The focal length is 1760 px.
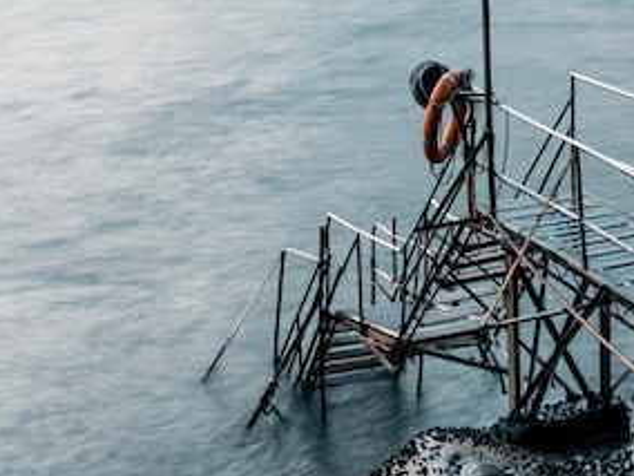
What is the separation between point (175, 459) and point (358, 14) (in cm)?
2782

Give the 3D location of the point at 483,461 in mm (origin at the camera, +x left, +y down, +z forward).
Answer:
(-1977, 2654, 20905)

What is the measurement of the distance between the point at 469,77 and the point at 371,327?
4.55 m

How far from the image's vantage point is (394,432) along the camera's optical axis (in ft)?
92.5

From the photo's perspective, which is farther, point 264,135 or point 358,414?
point 264,135

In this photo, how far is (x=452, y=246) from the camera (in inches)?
925

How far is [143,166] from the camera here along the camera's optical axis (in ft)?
141

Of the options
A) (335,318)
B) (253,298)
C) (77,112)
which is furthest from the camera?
(77,112)

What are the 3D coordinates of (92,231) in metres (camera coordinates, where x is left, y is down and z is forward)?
(4.95, -0.15, 38.97)

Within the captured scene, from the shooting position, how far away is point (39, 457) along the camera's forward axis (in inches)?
1136

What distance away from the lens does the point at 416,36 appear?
168 ft

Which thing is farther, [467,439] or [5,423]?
[5,423]

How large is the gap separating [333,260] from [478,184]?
24.9 ft

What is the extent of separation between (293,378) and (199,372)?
6.68 ft

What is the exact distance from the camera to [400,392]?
2949cm

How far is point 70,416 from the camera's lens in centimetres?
3024

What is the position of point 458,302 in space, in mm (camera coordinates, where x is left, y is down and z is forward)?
(-2134, 974, 26511)

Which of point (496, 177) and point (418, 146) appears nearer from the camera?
point (496, 177)

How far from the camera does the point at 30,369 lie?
105ft

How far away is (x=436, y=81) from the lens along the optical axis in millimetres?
23788

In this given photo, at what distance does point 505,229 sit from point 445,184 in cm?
1839

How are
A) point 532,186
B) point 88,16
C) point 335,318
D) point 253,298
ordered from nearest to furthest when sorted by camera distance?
point 335,318, point 253,298, point 532,186, point 88,16

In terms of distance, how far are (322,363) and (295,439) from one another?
1.37m
